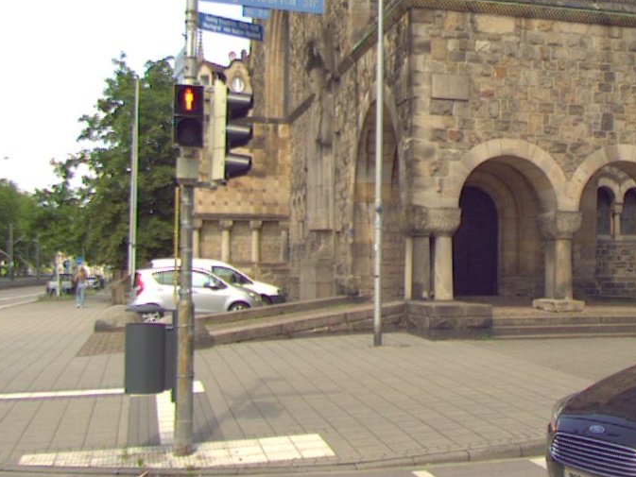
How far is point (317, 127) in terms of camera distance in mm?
26648

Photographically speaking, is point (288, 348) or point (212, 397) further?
point (288, 348)

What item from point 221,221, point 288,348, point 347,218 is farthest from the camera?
point 221,221

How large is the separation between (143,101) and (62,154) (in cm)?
979

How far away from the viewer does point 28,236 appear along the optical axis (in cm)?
5484

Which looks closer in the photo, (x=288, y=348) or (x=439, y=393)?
(x=439, y=393)

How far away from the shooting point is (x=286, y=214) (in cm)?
3440

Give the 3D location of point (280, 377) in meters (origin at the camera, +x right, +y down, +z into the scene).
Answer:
(-0.48, 1.81, 12.72)

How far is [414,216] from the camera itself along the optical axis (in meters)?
19.0

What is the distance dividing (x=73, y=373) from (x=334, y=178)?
1385 centimetres

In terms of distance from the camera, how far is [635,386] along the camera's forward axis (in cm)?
568

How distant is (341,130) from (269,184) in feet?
29.3

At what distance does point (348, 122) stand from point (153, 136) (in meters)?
28.3

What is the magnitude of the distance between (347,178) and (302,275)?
4.28m

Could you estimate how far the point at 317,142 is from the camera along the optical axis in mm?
27155

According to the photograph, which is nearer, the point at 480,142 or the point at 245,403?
the point at 245,403

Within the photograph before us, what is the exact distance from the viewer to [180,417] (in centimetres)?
1009

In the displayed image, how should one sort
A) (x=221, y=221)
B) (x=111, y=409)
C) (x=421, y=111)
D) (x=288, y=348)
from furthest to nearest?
(x=221, y=221) → (x=421, y=111) → (x=288, y=348) → (x=111, y=409)

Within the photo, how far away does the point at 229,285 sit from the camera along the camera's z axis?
26.1 metres

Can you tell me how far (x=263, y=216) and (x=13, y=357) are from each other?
1783cm

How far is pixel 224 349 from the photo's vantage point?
16.6m

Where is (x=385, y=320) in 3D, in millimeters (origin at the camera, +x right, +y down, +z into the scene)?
(1381, 1605, 18861)

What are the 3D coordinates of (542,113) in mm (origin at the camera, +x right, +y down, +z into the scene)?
(4794, -2547, 19572)
